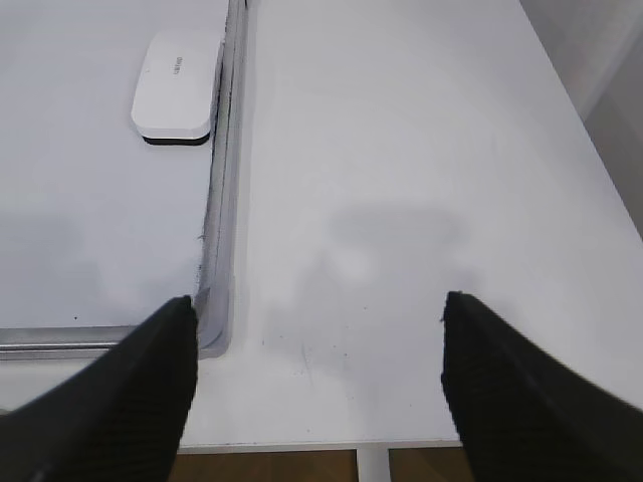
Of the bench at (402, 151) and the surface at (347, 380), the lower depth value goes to the surface at (347, 380).
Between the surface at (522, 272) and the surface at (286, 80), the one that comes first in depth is the surface at (522, 272).
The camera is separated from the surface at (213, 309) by 29.8 centimetres.
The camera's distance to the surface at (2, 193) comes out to 35.7 centimetres.
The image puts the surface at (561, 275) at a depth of 34.6 centimetres.
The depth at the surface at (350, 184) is 38.4 centimetres.
